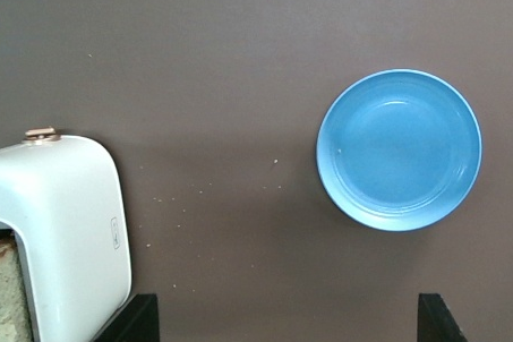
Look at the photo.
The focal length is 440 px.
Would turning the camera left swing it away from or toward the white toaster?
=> toward
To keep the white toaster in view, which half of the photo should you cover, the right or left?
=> right
